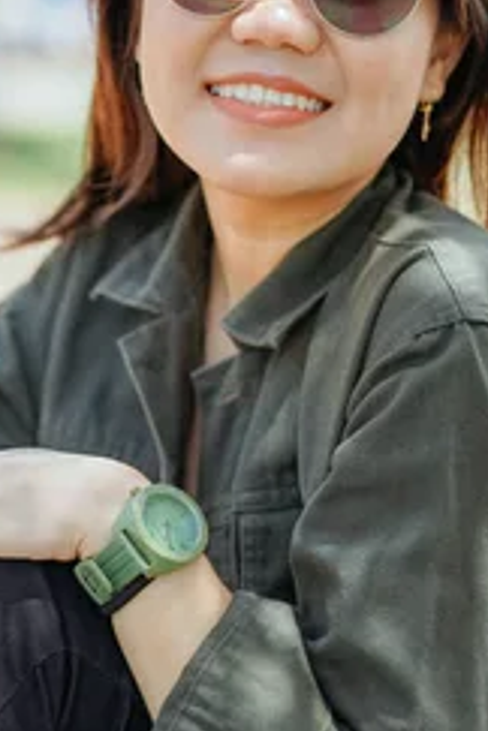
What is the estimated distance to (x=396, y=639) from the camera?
1.75 m

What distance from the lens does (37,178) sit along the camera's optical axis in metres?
18.0

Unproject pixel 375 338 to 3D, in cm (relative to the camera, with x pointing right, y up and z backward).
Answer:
(11, 2, -190)

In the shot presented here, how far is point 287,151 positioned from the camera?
2.05 m

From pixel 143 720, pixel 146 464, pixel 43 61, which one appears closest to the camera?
pixel 143 720

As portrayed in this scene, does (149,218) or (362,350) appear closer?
(362,350)

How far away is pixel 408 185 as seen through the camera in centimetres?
216

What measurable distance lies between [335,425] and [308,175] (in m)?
0.26

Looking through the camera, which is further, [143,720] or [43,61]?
[43,61]

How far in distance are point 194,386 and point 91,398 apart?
0.12 metres

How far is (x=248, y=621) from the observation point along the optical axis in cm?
175

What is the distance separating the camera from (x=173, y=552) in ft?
5.79

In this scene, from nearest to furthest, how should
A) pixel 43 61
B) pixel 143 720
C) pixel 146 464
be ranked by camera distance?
pixel 143 720, pixel 146 464, pixel 43 61

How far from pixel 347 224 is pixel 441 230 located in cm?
15

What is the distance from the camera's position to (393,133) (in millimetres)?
2088

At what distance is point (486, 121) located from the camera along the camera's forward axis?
7.21ft

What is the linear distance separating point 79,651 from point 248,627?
0.13 meters

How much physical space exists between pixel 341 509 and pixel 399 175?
1.63 ft

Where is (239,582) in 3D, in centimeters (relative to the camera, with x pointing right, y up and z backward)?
(0, -18, -197)

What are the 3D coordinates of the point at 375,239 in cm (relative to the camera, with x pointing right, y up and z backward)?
(11, 11, -203)

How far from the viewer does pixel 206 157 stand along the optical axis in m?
2.09

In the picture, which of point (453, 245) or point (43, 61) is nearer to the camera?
point (453, 245)

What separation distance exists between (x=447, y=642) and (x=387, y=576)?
0.07 m
